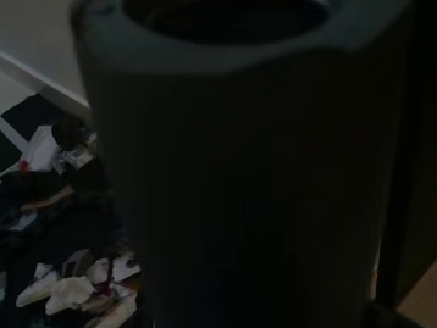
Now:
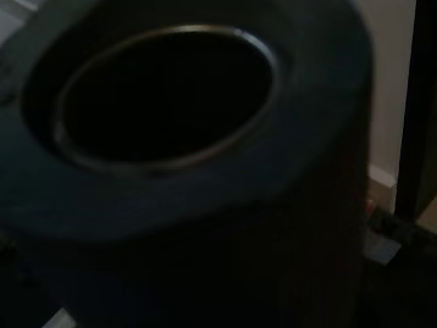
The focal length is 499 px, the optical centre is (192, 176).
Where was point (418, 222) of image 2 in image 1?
[398, 310]
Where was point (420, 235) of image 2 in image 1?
[400, 323]
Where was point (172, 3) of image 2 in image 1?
moved
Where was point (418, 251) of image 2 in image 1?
out of view
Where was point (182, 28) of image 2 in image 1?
moved
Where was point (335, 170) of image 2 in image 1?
on the gripper
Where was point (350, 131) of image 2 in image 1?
on the gripper
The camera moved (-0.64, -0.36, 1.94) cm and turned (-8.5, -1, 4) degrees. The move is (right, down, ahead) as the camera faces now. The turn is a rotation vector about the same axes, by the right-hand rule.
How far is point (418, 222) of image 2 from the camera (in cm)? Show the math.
Match in image 1: (398, 310)
Lens distortion: small
Corrected for the turn = (398, 310) rotated by (8.5, 1, -4) degrees = (409, 219)
Shift in x = 409 − 418 = -9 px, too small to triangulate
Estimated depth ≈ 81.3 cm
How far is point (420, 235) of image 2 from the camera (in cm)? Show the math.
Match in image 1: (400, 323)
Lens distortion: small
Corrected for the turn = (400, 323) rotated by (8.5, 1, -4) degrees = (411, 232)
Shift in x = 411 − 420 = -9 px, too small to triangulate
Estimated depth ≈ 78.1 cm
